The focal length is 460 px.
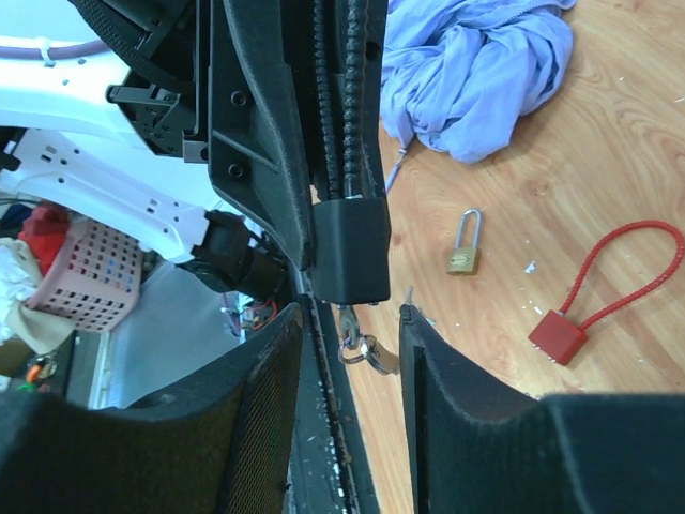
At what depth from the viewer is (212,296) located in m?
0.788

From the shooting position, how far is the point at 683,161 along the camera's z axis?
354 mm

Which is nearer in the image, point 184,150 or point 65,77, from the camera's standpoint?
point 184,150

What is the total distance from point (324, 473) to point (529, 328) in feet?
0.838

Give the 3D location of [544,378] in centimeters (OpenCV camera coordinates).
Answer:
(16.3, 9.8, 36.0)

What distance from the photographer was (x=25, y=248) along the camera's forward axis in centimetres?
88.2

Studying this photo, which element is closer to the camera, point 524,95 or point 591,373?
point 591,373

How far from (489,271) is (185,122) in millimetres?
298

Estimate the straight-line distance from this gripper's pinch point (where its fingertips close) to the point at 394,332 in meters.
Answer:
0.349

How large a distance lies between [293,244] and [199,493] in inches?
3.69

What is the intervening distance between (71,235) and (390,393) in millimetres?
747

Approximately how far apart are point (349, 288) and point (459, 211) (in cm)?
39.0

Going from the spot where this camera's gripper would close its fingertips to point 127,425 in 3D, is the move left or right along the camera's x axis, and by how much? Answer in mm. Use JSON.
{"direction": "left", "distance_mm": 25}

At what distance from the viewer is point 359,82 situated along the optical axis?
129 millimetres

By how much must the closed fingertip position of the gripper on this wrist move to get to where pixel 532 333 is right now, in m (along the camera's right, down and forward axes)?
(0.150, 0.043, 0.213)

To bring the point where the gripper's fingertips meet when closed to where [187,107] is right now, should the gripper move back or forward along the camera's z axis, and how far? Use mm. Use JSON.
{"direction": "forward", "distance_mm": 132}

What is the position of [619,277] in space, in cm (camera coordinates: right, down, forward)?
(22.1, 1.7, 35.2)

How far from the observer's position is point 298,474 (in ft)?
1.623

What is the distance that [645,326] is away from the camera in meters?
0.325

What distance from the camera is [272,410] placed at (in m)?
0.101

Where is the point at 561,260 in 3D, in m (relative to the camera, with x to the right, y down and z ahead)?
(0.193, 0.003, 0.392)

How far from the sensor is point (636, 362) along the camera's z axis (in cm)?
32.0

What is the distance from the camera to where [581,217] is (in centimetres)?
39.5

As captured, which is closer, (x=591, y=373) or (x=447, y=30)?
(x=591, y=373)

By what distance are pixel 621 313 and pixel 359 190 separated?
300mm

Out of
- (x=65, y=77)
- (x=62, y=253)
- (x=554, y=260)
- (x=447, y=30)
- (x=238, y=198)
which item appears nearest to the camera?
(x=238, y=198)

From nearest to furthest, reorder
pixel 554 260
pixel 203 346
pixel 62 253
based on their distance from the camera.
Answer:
pixel 554 260 < pixel 203 346 < pixel 62 253
